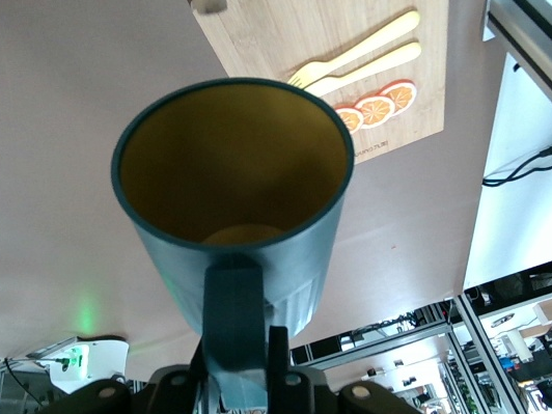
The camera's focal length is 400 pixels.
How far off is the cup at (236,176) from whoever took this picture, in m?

The depth is 0.194 m.

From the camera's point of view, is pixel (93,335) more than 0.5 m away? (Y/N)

Y.

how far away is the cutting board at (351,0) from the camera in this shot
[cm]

That's 39.1 cm.

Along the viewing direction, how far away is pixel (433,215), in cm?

Roughly 86.7 cm.

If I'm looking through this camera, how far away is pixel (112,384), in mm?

Maybe 111 mm.

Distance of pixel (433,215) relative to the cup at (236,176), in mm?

They're about 762 mm apart.

